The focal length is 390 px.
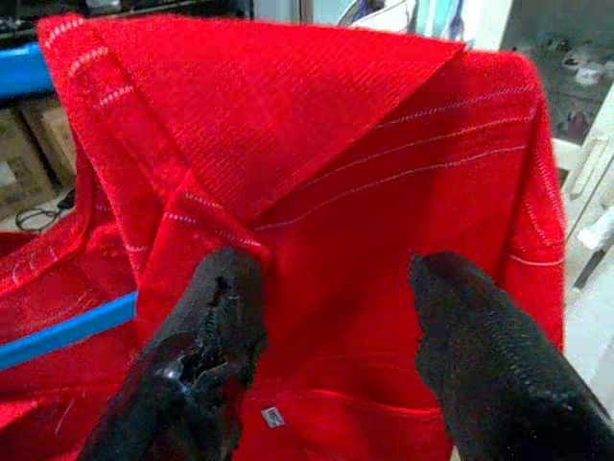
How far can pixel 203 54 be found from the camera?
0.085 meters

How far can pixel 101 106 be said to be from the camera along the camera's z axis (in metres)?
0.086

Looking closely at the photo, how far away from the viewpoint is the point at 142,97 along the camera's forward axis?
8.7cm

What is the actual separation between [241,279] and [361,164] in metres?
0.042

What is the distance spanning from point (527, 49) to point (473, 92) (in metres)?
1.000

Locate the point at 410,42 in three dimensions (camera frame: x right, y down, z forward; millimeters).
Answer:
(23, -41, 87)

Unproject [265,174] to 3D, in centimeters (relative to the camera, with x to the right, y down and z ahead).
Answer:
(-1.0, -1.3, 9.4)

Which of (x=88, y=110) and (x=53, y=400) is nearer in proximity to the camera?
(x=88, y=110)

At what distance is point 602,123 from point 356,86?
0.942 metres

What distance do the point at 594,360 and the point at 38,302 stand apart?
666 millimetres

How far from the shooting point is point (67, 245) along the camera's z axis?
11.8 centimetres

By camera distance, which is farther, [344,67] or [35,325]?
[35,325]

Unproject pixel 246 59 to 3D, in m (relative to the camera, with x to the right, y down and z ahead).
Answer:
(-0.014, -0.037, 0.085)

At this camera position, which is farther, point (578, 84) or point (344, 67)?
point (578, 84)

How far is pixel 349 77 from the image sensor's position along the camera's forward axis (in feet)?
0.281

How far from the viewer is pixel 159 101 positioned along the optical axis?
0.087 meters

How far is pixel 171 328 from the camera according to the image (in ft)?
0.222

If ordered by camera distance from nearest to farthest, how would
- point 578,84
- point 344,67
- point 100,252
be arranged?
point 344,67
point 100,252
point 578,84

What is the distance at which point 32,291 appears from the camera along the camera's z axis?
0.124m

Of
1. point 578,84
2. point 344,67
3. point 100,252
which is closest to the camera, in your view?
point 344,67

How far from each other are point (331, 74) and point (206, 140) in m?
0.032

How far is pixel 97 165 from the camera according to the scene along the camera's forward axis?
0.093 meters

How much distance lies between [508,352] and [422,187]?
0.179ft
